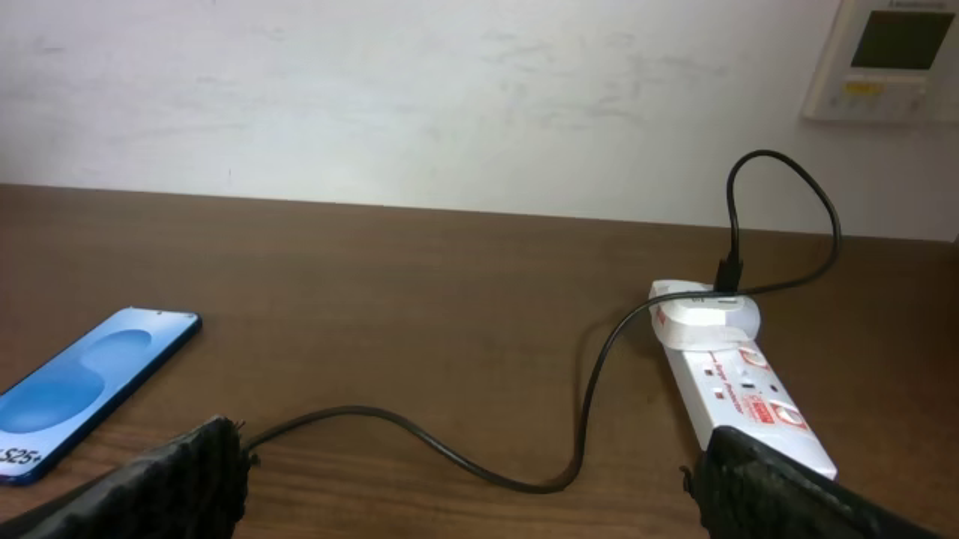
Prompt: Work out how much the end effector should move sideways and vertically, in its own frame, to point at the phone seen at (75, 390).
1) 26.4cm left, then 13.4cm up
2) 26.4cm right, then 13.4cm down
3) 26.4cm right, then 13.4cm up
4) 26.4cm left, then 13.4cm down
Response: 4

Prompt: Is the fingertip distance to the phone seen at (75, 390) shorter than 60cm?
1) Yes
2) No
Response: 1

